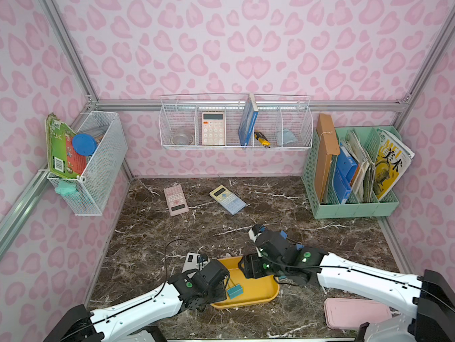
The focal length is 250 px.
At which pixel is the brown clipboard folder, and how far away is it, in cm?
(328, 146), 85.1 cm
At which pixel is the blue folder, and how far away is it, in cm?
(346, 166), 97.9 cm
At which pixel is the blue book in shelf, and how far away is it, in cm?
(248, 123), 89.6 cm
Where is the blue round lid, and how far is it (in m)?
(85, 145), 0.764 m
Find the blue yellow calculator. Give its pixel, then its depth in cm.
(232, 202), 111.0 cm
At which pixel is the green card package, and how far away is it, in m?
(63, 161), 0.707 m
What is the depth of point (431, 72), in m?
0.861
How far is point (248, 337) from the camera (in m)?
0.789
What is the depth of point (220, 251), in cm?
97.3
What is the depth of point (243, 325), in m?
0.810
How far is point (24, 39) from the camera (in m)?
0.669
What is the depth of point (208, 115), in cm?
95.5
